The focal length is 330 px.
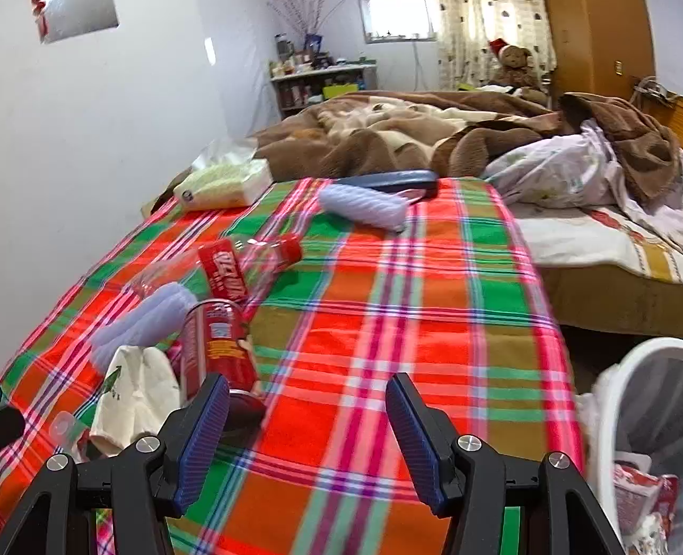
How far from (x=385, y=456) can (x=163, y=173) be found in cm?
153.8

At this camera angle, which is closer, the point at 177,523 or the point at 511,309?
the point at 177,523

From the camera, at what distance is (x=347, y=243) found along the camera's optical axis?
0.347m

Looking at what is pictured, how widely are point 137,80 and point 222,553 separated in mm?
1603

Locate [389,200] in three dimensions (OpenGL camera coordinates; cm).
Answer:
(5.4, 8.6, -35.5)

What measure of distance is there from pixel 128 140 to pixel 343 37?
1.924 m

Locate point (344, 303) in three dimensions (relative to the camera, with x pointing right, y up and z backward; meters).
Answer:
(0.003, -0.021, -0.271)

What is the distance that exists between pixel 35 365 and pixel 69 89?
1.157 meters

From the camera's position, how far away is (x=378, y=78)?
7.392 feet

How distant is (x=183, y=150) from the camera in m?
1.407

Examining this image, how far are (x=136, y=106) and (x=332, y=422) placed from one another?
1503 millimetres

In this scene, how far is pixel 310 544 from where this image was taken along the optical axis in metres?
0.124

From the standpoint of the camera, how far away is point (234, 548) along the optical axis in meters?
0.121

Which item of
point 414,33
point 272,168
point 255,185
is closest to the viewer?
point 255,185

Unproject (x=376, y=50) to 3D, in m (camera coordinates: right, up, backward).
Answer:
(0.329, 1.801, -2.129)

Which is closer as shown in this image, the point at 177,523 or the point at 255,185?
the point at 177,523

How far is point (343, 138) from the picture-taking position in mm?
707

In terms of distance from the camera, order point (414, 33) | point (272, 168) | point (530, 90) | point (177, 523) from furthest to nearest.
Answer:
1. point (414, 33)
2. point (530, 90)
3. point (272, 168)
4. point (177, 523)

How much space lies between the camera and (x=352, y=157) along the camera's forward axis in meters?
0.606

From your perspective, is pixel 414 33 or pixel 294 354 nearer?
pixel 294 354

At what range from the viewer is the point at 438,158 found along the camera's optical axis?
1.903 feet

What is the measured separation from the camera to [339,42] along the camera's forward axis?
2.138 m

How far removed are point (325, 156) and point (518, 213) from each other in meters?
0.402
